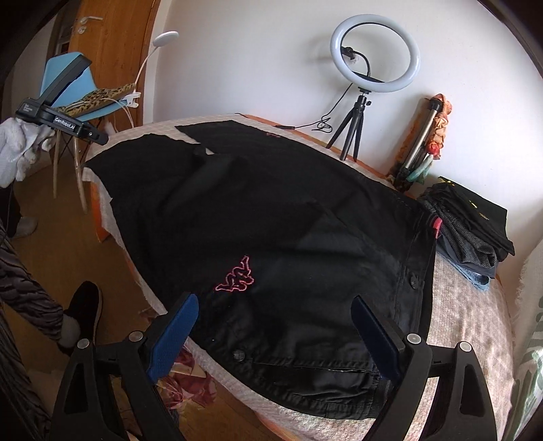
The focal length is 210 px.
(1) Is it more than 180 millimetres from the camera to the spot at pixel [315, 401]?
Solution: no
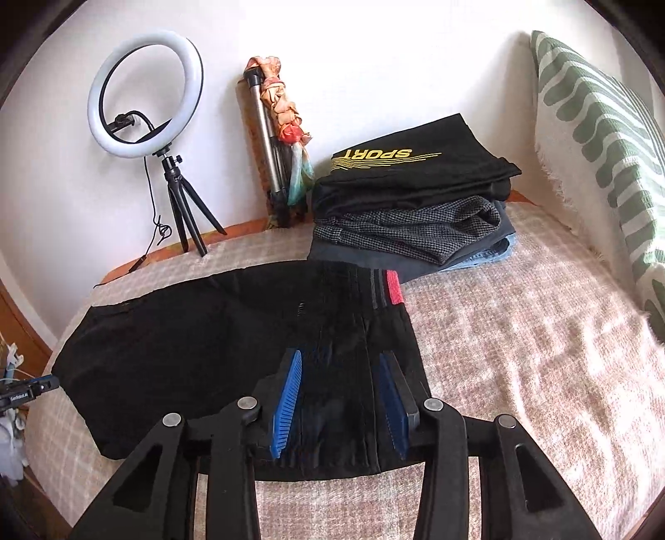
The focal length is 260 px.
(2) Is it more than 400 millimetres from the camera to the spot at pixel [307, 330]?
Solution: no
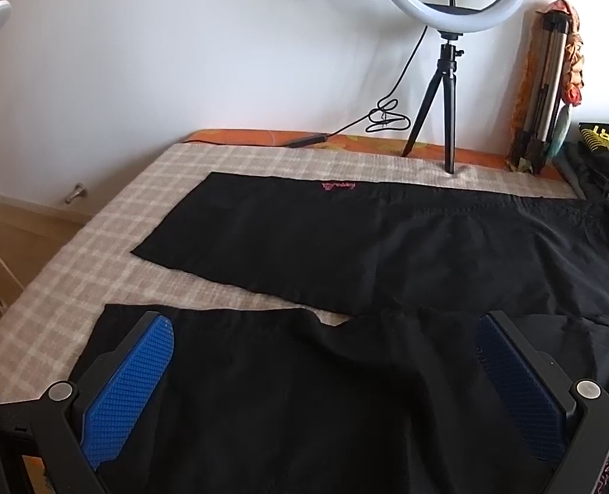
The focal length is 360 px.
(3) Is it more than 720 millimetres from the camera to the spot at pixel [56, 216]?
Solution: yes
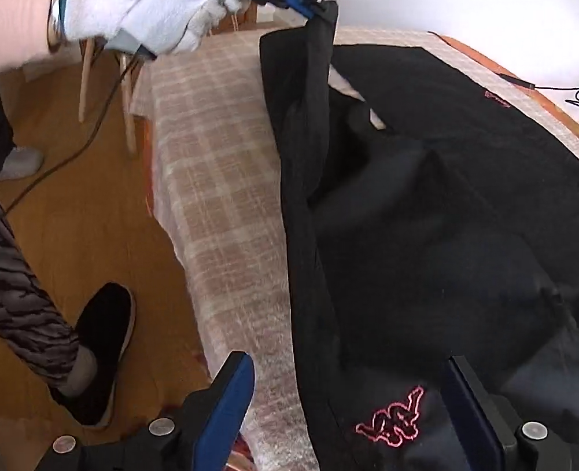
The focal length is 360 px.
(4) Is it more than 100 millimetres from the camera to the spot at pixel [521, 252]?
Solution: yes
